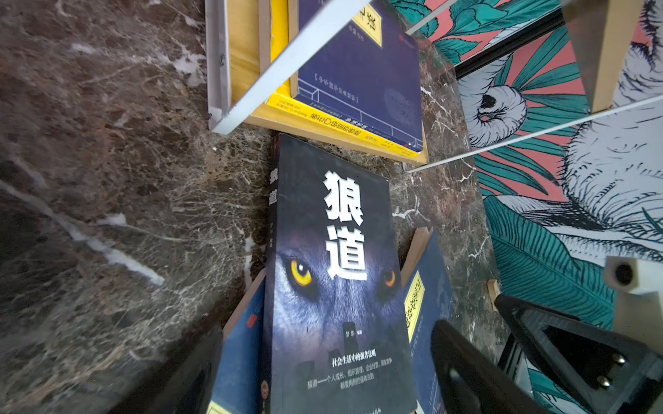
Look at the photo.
The wolf book at pixel (337, 365) is staying where it is; to get the yellow label at pixel (415, 294) there, must it go farther from the camera or closer to it? Answer in JSON. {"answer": "closer"}
Must the gripper travel right to line up horizontally with the wolf book at pixel (337, 365), which stays where it is? Answer in JSON. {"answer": true}
Is the yellow label at pixel (415, 294) to the right of the gripper? Answer in JSON. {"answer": true}
